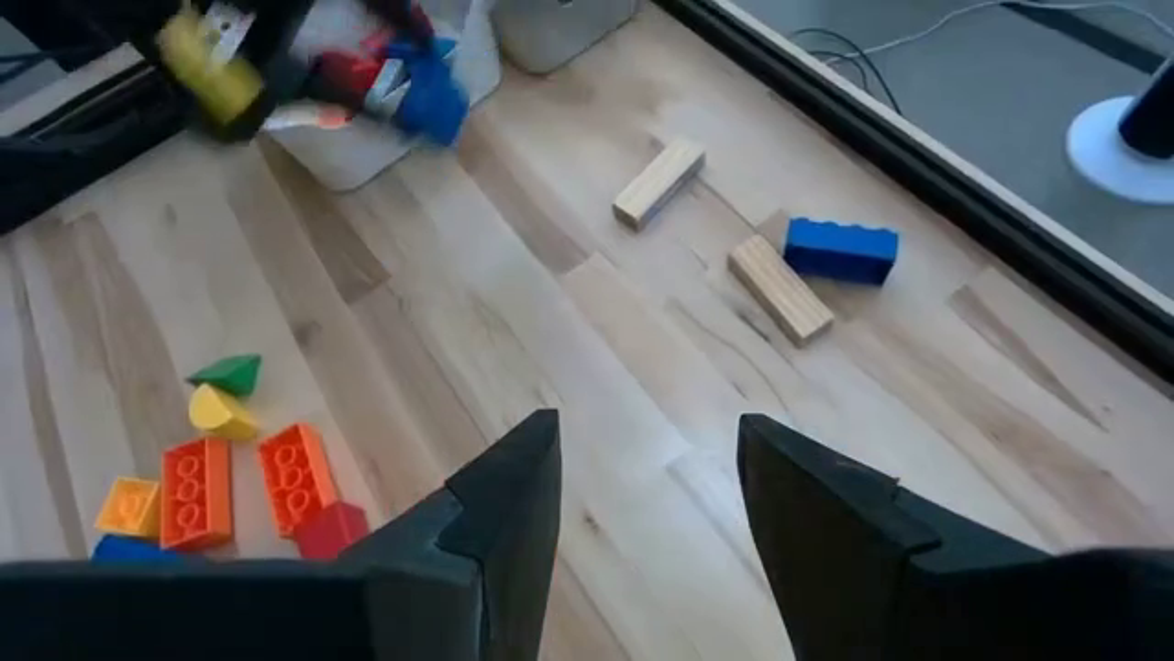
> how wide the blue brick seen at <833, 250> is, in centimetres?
Around 3.3 cm, I'd say.
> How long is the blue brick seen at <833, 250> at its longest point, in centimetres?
Roughly 6.2 cm.
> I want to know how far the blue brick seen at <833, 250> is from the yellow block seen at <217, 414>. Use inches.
Roughly 15.7 in in a straight line.
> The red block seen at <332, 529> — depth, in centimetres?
It's roughly 33.4 cm from the lens.
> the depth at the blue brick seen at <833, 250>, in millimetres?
357 mm or so.
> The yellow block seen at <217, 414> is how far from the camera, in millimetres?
378 mm or so.
